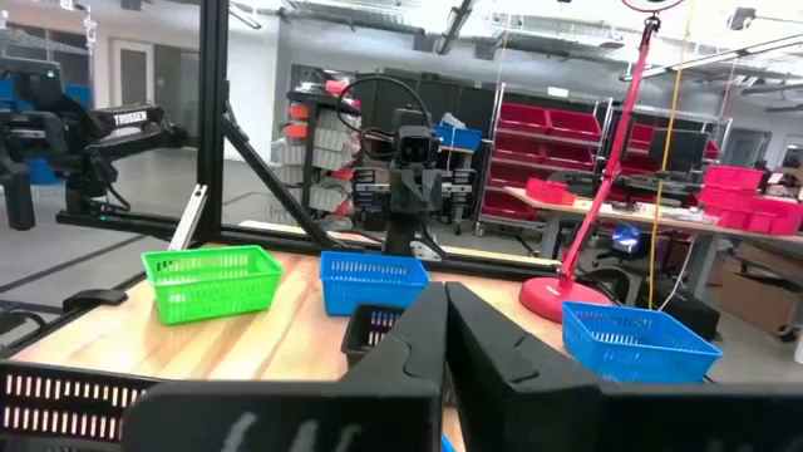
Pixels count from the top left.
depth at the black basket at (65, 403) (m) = 0.291
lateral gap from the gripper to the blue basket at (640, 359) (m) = right by 0.254
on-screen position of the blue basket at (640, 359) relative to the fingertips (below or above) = below
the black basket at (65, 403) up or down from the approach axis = down
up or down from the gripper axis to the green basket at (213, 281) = down
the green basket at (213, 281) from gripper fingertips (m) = 0.434
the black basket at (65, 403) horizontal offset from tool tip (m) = left by 0.256
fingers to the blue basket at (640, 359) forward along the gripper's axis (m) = 0.278
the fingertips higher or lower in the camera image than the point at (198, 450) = higher
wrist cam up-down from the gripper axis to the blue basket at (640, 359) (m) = down by 0.242
